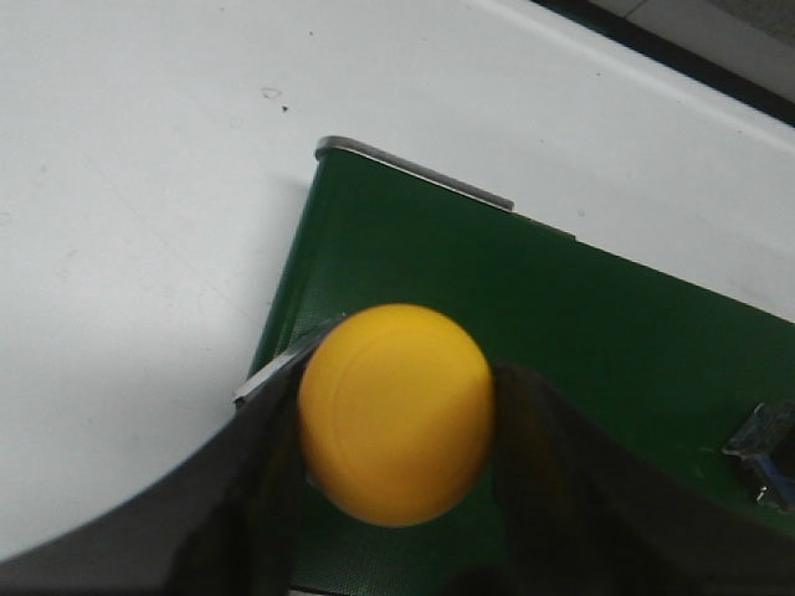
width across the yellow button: 3.7 cm
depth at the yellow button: 11.1 cm
